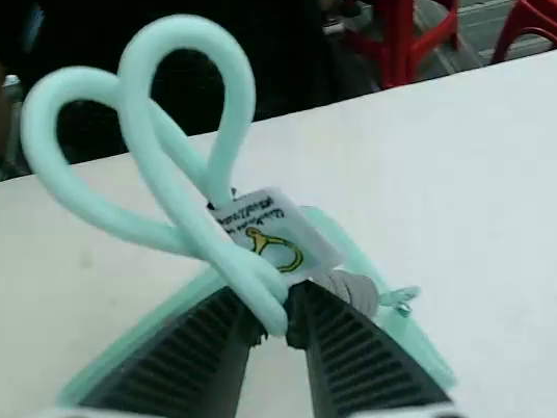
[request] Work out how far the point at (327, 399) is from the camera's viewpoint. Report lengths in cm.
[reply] 9.0
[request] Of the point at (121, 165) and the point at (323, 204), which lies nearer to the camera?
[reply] point at (323, 204)
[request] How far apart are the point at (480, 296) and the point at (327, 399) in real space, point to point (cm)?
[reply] 22.4
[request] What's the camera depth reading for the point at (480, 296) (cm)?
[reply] 28.2
